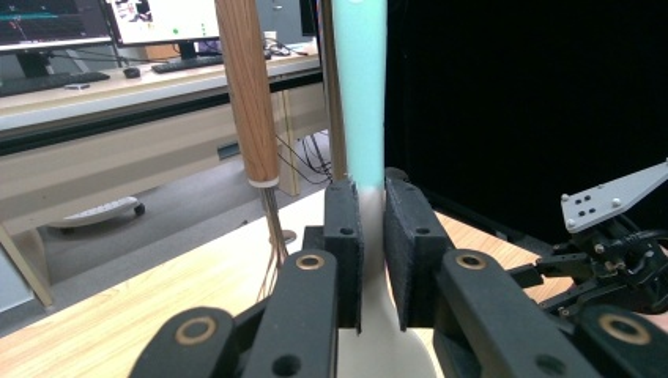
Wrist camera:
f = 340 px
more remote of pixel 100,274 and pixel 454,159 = pixel 100,274
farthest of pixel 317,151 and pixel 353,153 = pixel 317,151
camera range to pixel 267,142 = 19 cm
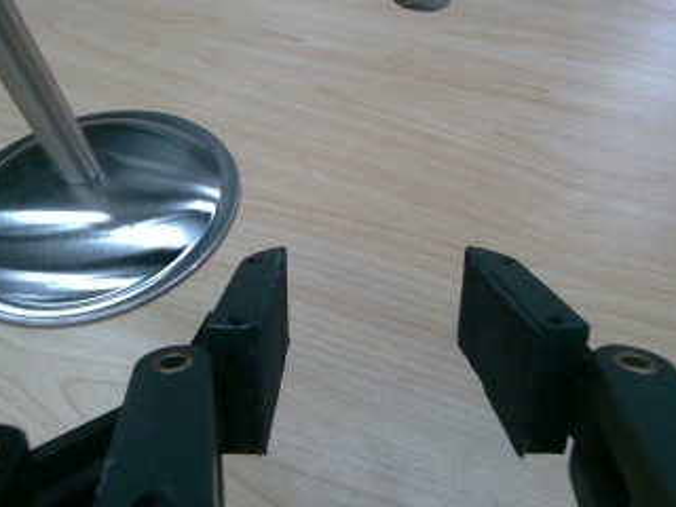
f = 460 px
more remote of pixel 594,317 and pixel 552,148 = pixel 552,148
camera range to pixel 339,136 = 27 cm
